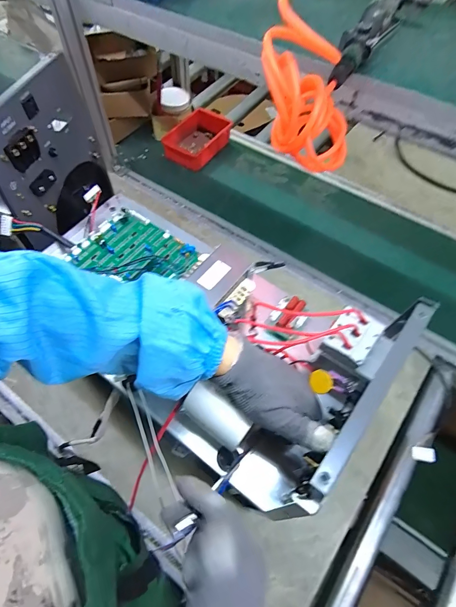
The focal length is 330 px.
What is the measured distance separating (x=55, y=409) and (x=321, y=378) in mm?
546

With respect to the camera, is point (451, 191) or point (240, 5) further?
point (451, 191)

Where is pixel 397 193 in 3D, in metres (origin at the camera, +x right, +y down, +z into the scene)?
(0.451, -0.290, 0.965)

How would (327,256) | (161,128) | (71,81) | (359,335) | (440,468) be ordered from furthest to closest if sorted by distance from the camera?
(440,468) > (161,128) > (327,256) > (71,81) > (359,335)

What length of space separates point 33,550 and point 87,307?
0.167m

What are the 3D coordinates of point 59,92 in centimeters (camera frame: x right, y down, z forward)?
(-29.0, -35.6, 57.4)

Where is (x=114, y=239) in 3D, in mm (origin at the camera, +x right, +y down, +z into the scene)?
(-178, -97, 510)

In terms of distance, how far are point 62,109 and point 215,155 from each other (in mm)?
507

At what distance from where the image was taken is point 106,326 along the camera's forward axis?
26.1 centimetres

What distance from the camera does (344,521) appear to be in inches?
21.49

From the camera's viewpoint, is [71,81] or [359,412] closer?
[359,412]

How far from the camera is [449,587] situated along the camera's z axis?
0.523m

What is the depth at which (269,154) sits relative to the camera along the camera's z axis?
101.1cm

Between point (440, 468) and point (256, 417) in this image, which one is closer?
point (256, 417)

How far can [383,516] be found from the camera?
1.909 feet

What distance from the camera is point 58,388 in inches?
25.72

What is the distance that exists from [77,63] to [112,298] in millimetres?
846

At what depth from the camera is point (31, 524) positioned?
0.193 meters

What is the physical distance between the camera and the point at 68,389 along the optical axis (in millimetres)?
649

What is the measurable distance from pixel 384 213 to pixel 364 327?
678mm

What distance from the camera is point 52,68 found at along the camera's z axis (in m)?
0.545

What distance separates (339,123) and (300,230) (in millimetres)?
417

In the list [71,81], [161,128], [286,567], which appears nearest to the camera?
[286,567]
